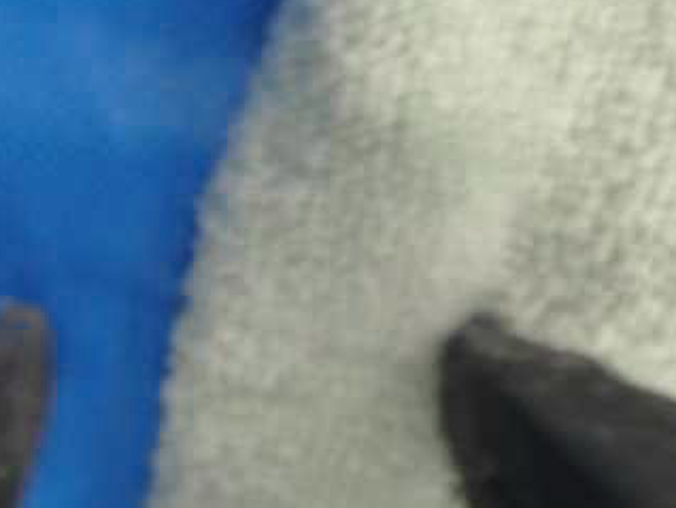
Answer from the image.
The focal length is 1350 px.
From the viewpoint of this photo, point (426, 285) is 14.5 cm away.
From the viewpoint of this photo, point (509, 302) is 14.8 cm away.
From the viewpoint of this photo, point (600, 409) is 11.9 cm away.
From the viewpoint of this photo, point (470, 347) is 14.6 cm away.
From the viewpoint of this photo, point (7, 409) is 13.9 cm away.
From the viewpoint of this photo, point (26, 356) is 14.4 cm away.
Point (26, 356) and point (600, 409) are 6.1 cm apart.
